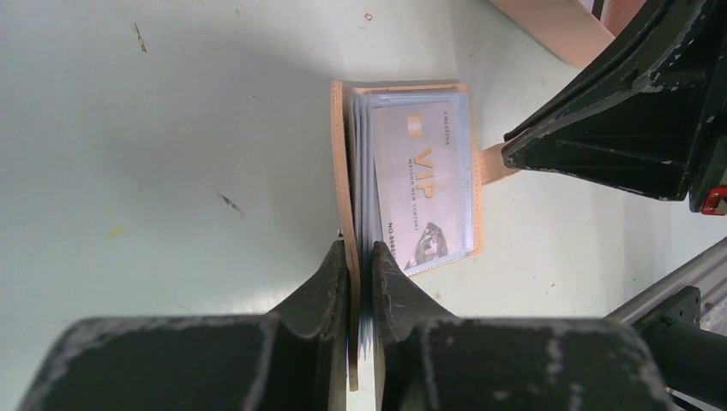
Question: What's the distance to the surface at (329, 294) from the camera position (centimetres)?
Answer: 9.1

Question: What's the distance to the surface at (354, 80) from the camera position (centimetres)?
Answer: 18.5

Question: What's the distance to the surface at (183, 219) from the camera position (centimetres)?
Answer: 15.1

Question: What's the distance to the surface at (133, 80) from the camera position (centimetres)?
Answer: 13.9

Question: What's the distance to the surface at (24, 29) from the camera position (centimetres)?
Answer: 12.3

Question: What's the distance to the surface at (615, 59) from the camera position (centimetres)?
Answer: 14.7

